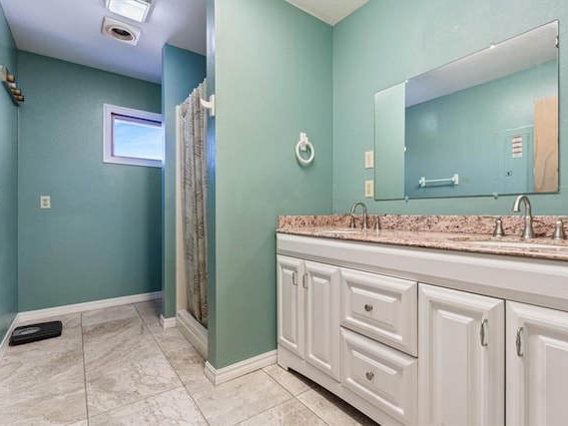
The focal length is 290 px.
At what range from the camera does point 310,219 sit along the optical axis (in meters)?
1.94

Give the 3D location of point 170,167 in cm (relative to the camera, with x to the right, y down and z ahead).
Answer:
(-100, -40, 253)

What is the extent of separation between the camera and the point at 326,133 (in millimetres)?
2069

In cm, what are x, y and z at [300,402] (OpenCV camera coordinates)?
(9, 95, 142)

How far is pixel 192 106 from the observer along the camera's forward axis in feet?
7.38

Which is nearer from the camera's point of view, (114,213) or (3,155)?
(3,155)

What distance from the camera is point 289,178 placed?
1858mm

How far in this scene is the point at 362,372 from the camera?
1251 millimetres

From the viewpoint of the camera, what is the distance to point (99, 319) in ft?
8.52

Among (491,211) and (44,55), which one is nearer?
(491,211)

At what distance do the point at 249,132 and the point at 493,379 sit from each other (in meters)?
1.54

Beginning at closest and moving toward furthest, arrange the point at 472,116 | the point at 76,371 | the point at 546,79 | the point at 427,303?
the point at 427,303 < the point at 546,79 < the point at 472,116 < the point at 76,371

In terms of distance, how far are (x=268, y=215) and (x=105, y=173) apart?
2131 millimetres

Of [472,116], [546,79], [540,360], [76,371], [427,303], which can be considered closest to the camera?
[540,360]

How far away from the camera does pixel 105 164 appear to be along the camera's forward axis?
2944 mm

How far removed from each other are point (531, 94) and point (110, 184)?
3376mm

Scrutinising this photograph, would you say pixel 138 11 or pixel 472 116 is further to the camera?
pixel 138 11

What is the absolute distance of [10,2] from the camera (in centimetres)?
200

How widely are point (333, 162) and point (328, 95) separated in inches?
19.2

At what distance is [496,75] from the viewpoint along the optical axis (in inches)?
53.4

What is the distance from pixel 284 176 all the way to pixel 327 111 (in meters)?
0.65

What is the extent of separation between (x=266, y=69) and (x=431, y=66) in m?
0.96

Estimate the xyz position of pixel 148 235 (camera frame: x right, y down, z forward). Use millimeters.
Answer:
(-1497, 254, 3185)
